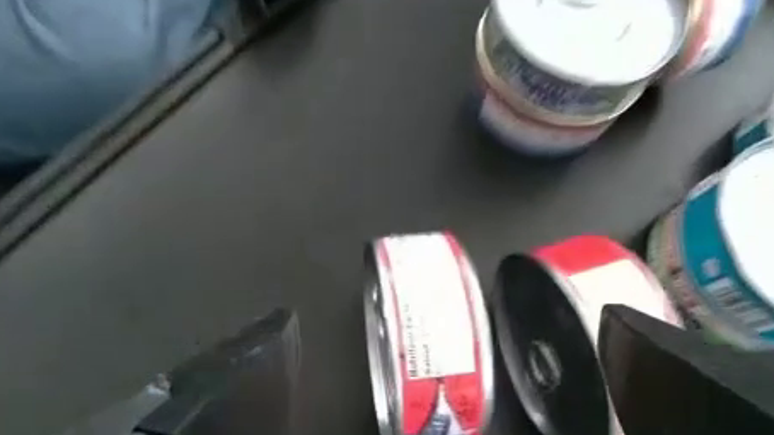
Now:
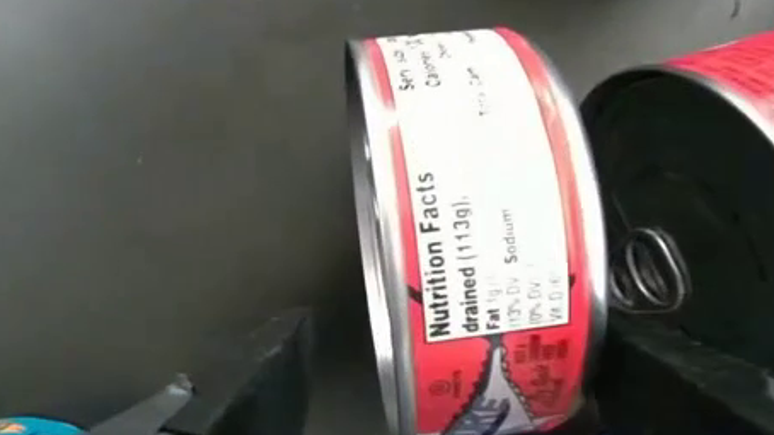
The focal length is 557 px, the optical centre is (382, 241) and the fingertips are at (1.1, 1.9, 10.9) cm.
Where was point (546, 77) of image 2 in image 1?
[461, 256]
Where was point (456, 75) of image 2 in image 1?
[420, 255]
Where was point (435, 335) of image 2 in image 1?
[412, 376]
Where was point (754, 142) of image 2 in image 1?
[559, 291]
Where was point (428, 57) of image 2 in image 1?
[408, 247]
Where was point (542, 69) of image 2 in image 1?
[460, 252]
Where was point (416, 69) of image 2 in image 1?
[402, 253]
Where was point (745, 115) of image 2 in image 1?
[554, 279]
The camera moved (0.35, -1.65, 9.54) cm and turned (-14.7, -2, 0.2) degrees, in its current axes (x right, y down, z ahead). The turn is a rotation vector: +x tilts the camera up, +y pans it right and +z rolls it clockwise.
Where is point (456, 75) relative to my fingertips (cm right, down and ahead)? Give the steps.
Same point in image 1: (420, 255)
Lens distortion: small
Corrected for the turn = (420, 255) rotated by (14.7, 2, -0.2) degrees = (441, 109)
Disparity in y = 109 - 75 = 34 px
Pixels from centre = 109 - 241 = -132 px
Depth = (focal length × move down - pixels from centre × move ahead) / disparity = (557 × (-1.65) - (-132) × 9.54) / 34 = (-919.05 - (-1259.28)) / 34 = 340.23 / 34 = 10.0 cm
Right of the camera = (x - centre x) × depth / focal length = (456 - 382) × 10.0 / 557 = 1.3 cm
Down from the camera = (y - centre y) × depth / focal length = (75 - 241) × 10.0 / 557 = -3.0 cm
Offset = (right, down, depth) - fingertips = (1.3, -3.0, 10.0) - (1.1, 1.9, 10.9) = (0.2, -4.9, -0.9) cm
Between the fingers? no
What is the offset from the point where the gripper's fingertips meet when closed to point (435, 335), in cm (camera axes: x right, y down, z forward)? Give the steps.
Same point in image 1: (412, 376)
Lens distortion: small
Corrected for the turn = (412, 376) rotated by (14.7, 2, -0.2) degrees = (431, 231)
Disparity in y = 231 - 335 = -104 px
Pixels from centre = 231 - 241 = -10 px
Depth = (focal length × move down - pixels from centre × move ahead) / disparity = (557 × (-1.65) - (-10) × 9.54) / (-104) = (-919.05 - (-95.4)) / (-104) = -823.65 / (-104) = 7.9 cm
Right of the camera = (x - centre x) × depth / focal length = (435 - 382) × 7.9 / 557 = 0.8 cm
Down from the camera = (y - centre y) × depth / focal length = (335 - 241) × 7.9 / 557 = 1.3 cm
Offset = (right, down, depth) - fingertips = (0.8, 1.3, 7.9) - (1.1, 1.9, 10.9) = (-0.3, -0.6, -3.0) cm
Between the fingers? maybe
